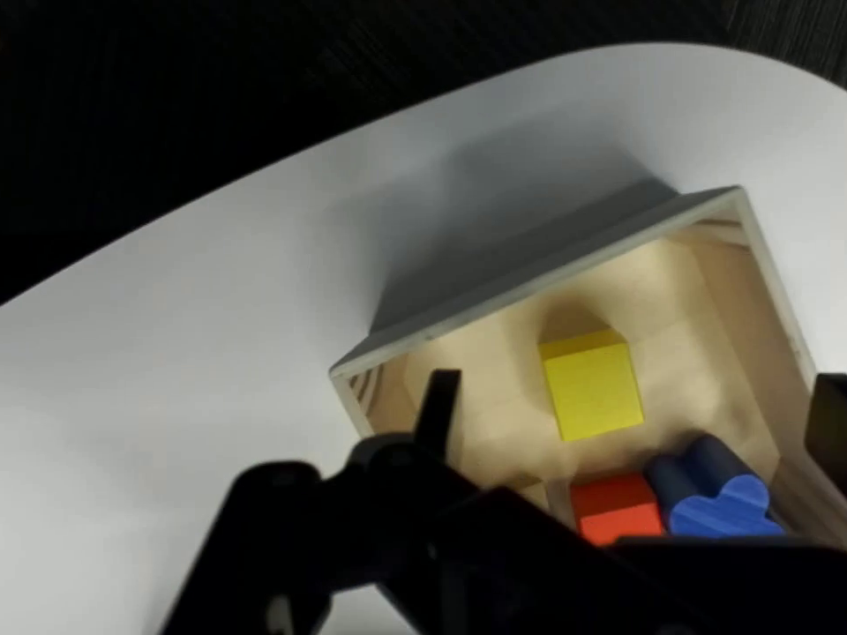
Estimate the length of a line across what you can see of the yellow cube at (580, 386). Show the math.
Real size: about 2.9 cm
Endpoints: (550, 393), (633, 374)
Apparent size = sqrt((633 - 550)^2 + (393 - 374)^2) = 85 px
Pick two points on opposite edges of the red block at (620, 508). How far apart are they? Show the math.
Real size: about 2.9 cm
Endpoints: (575, 517), (656, 502)
Apparent size = sqrt((656 - 575)^2 + (517 - 502)^2) = 82 px
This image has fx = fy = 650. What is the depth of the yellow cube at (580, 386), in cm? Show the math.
Depth = focal length * real size / apparent size = 650 * 2.9 / 85 = 22.2 cm
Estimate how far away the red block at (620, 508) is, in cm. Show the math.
Depth = focal length * real size / apparent size = 650 * 2.9 / 82 = 23.0 cm
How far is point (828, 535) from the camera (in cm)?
21.8
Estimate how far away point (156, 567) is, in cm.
26.1
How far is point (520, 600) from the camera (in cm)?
8.1
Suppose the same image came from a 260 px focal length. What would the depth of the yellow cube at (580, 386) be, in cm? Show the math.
Depth = focal length * real size / apparent size = 260 * 2.9 / 85 = 8.9 cm
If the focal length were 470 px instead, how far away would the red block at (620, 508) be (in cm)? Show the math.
Depth = focal length * real size / apparent size = 470 * 2.9 / 82 = 16.6 cm
